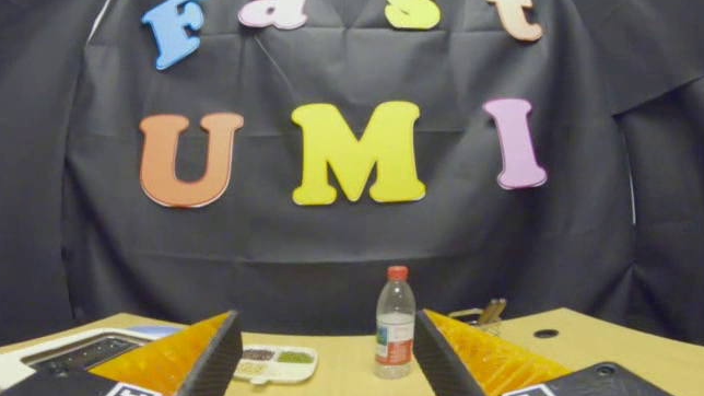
The spot at [353, 307] has a depth from the camera of 90.0 centimeters.
The z-distance from the camera to the spot at [115, 202] is 83.8 centimeters.
The image puts the spot at [408, 362] at a depth of 51.8 centimeters.
